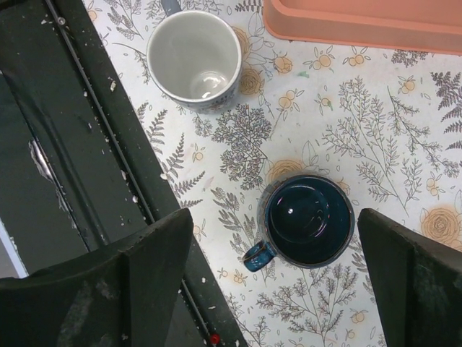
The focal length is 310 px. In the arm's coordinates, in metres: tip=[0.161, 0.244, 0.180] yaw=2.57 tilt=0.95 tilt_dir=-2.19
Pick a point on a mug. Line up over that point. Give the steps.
Mug: pixel (304, 210)
Going straight down, the gripper lands at: (267, 209)
Gap right in the image ≈ 0.039 m
Gap up in the image ≈ -0.003 m
Image right, in the arm's axes = (cos(yaw), sin(yaw)) = (cos(2.57), sin(2.57)) = (-0.841, 0.541)
Image up, in the arm's axes = (-sin(yaw), cos(yaw)) = (-0.541, -0.841)
Move = gap right × image right + gap up × image up = 0.039 × (-0.841, 0.541) + (-0.003) × (-0.541, -0.841) = (-0.031, 0.024) m
Goal = tip + move = (0.161, 0.244) + (-0.031, 0.024) = (0.130, 0.268) m
Length of the move = √((-0.031)² + 0.024²) = 0.039 m
Lined up before the move (within 0.02 m)? 0.039 ≥ 0.02, so no
